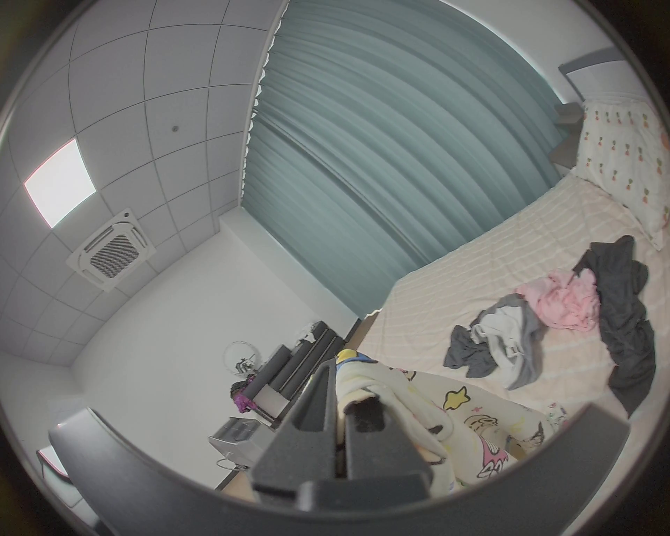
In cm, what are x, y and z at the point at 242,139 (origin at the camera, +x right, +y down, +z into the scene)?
(-119.0, -165.4, 186.2)

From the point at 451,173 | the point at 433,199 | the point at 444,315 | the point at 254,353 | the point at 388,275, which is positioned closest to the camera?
the point at 444,315

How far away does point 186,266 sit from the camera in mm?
2452

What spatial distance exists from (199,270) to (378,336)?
2848 millimetres

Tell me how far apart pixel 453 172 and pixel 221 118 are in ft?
7.508

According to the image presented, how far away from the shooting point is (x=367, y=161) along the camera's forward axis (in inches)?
53.97

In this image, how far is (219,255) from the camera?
2.750m

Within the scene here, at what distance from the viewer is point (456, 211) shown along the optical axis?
1.214 metres

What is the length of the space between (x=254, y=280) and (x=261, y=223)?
970mm

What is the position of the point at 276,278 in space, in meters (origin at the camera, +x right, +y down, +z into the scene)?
(-0.883, 0.169, 2.701)

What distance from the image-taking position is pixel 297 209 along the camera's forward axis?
7.172ft

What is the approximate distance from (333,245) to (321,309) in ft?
3.494

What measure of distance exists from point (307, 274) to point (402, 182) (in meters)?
2.019

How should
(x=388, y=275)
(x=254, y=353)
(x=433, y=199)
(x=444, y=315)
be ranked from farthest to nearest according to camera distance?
(x=254, y=353) > (x=388, y=275) > (x=433, y=199) > (x=444, y=315)

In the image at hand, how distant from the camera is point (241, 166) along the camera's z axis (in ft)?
7.368

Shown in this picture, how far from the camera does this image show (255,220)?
290.2cm

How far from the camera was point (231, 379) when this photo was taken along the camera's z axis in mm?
2095

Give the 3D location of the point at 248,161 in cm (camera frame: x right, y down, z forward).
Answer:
(-119.4, -148.7, 214.3)

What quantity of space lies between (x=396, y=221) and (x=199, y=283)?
9.569ft

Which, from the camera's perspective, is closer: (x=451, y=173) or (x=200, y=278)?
(x=451, y=173)

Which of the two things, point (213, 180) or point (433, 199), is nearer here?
point (433, 199)

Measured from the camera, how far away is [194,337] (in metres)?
2.112

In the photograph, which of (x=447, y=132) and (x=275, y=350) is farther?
(x=275, y=350)
